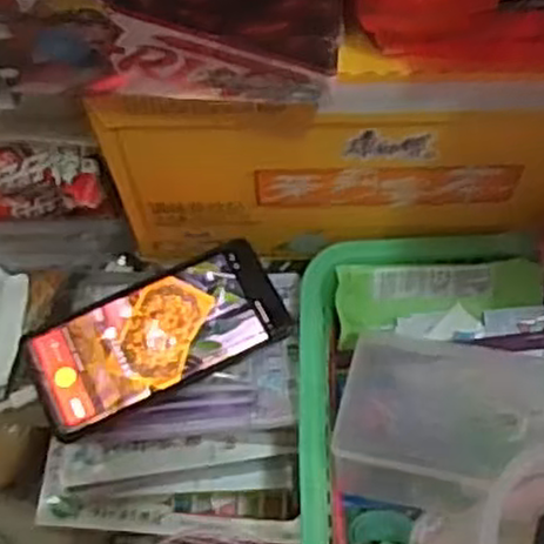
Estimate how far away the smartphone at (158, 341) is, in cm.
56.4
